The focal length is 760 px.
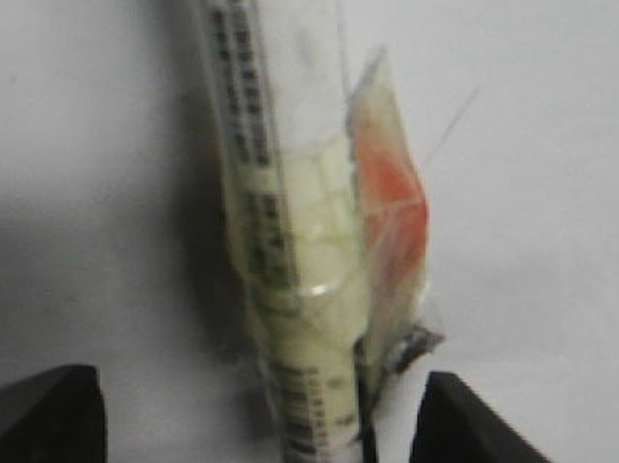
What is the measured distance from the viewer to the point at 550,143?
0.116m

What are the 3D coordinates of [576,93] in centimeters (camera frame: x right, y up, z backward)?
(3.9, 2.0, -11.3)

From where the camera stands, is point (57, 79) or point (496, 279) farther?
point (496, 279)

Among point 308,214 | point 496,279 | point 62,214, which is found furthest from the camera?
point 496,279

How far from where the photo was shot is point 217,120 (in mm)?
81

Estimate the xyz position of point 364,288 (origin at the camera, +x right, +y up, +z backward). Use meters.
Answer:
(0.007, -0.007, -0.094)

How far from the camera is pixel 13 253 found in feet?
0.354

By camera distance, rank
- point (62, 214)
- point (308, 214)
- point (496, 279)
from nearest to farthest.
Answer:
point (308, 214) → point (62, 214) → point (496, 279)

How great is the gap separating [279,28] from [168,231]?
4.8 cm

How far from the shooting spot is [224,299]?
0.393 feet

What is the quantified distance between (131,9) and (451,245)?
0.061 m

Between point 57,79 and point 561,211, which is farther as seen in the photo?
point 561,211

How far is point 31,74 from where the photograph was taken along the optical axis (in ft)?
0.313

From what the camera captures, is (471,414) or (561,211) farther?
(561,211)

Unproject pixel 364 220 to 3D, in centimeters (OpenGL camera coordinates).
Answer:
(0.7, 0.1, -9.3)

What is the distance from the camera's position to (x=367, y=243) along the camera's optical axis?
95 millimetres

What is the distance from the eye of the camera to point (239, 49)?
0.240 ft

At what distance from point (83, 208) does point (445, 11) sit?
0.187 ft

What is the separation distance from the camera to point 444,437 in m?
0.102

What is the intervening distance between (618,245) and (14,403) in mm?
102

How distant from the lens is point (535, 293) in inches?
5.17
